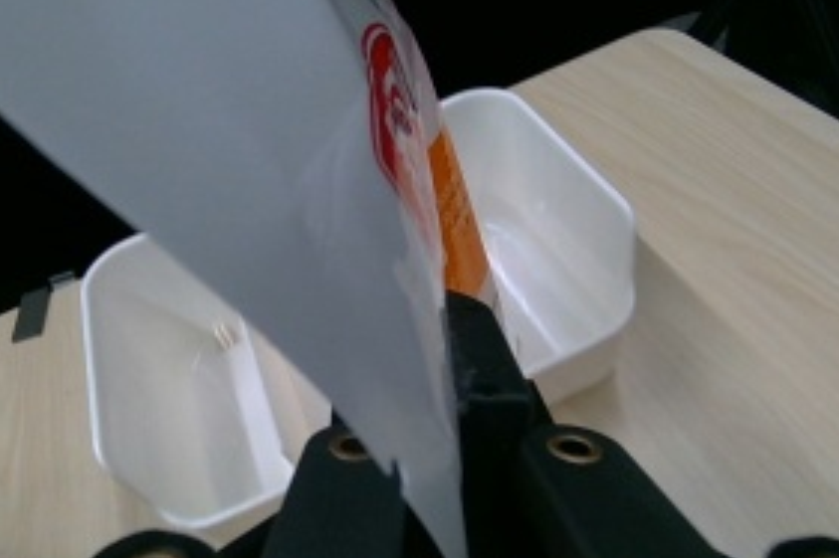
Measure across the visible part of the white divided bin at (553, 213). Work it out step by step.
Actual span ≈ 13.9 cm
Edge pixels: (520, 100), (598, 379)
Span in the image = √((598 − 520)² + (379 − 100)²) = 290 px
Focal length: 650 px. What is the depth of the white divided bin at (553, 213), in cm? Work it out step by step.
Depth = focal length × actual span ÷ span in the image = 650 × 13.9 ÷ 290 = 31.2 cm
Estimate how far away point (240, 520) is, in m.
0.273
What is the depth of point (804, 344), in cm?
30.2
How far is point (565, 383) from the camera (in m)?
0.293
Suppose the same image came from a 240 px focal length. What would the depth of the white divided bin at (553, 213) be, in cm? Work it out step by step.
Depth = focal length × actual span ÷ span in the image = 240 × 13.9 ÷ 290 = 11.5 cm
